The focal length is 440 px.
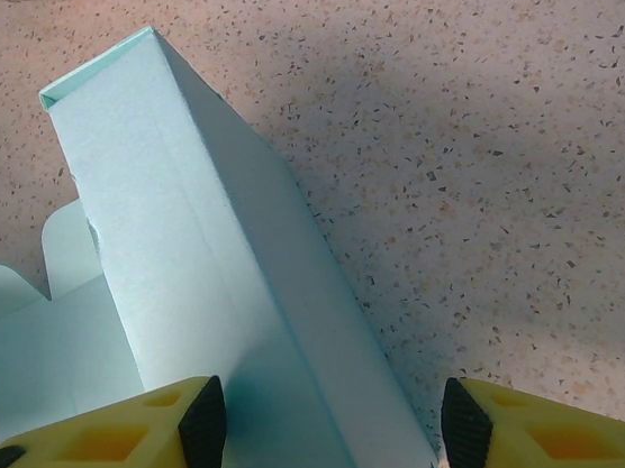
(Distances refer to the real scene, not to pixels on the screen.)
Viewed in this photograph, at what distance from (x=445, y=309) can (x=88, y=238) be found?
0.642ft

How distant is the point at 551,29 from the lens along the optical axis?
181 millimetres

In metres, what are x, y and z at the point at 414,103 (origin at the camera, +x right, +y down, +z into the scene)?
(0.046, -0.059, 0.198)

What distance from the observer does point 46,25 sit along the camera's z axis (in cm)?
30.6

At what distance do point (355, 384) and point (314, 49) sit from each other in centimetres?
17.1

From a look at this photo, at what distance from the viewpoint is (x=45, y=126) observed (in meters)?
0.287

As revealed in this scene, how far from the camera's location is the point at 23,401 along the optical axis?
0.801 ft

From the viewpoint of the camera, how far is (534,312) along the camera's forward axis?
16.4cm

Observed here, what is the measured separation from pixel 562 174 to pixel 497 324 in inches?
2.55

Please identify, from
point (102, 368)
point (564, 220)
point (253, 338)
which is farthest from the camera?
point (102, 368)

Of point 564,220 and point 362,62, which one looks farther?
point 362,62

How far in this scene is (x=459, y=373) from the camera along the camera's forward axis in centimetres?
17.0

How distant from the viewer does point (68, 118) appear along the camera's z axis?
0.403ft

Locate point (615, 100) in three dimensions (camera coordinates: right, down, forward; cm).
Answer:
(11.9, -5.2, 16.7)

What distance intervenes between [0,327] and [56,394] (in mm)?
62

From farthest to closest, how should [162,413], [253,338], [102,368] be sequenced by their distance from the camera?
1. [102,368]
2. [253,338]
3. [162,413]

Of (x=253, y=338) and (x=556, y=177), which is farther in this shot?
(x=556, y=177)

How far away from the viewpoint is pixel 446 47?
197 mm

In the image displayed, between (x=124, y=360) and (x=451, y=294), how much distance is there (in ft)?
0.534

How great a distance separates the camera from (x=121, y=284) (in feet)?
0.350

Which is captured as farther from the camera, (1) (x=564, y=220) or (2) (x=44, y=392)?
(2) (x=44, y=392)

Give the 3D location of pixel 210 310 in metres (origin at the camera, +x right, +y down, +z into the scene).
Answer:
(-0.023, 0.017, 0.099)

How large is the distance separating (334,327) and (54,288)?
19.7 centimetres
